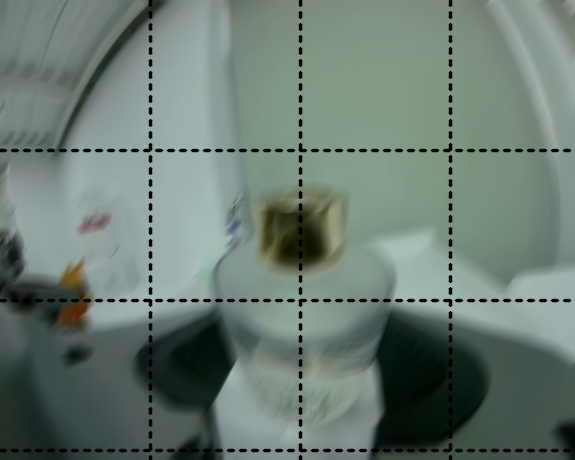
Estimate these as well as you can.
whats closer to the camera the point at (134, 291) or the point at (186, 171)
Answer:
point at (134, 291)
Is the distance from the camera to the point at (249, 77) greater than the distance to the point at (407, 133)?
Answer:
Yes
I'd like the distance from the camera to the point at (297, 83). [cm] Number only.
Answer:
71.0
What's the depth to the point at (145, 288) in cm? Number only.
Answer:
64.5
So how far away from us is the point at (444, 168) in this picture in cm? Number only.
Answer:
57.7
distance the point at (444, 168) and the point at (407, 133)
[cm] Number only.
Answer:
20.3
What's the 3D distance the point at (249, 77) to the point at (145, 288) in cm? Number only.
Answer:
106.9
